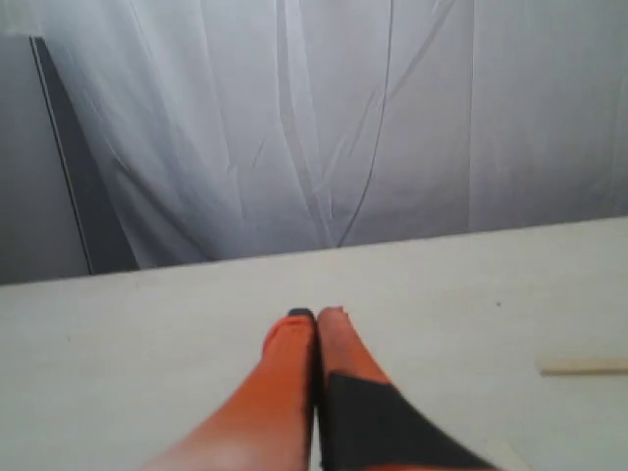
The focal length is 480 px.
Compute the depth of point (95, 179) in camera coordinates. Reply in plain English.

That's 94.1 cm.

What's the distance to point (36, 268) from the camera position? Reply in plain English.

Somewhere near 91.9 cm.

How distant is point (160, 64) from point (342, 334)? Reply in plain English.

About 73.9 cm.

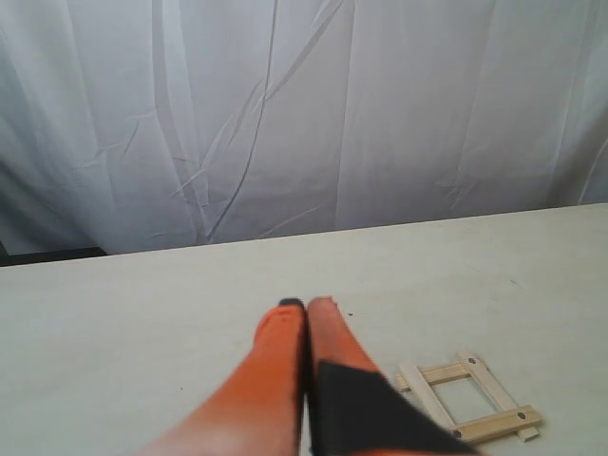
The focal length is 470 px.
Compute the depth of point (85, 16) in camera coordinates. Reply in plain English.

That's 64.7 cm.

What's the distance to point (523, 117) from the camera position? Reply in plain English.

Somewhere near 89.9 cm.

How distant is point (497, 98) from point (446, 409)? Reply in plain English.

About 59.7 cm.

